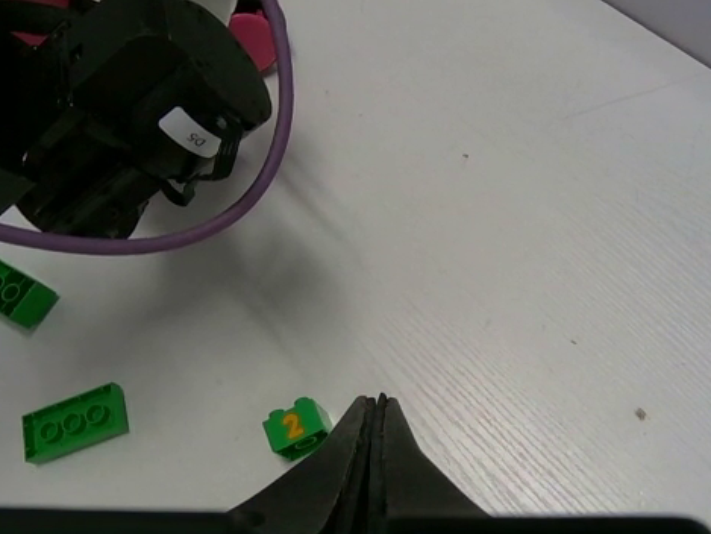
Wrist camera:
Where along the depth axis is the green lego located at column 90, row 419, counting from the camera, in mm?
375 millimetres.
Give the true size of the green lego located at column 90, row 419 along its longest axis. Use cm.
6.8 centimetres.
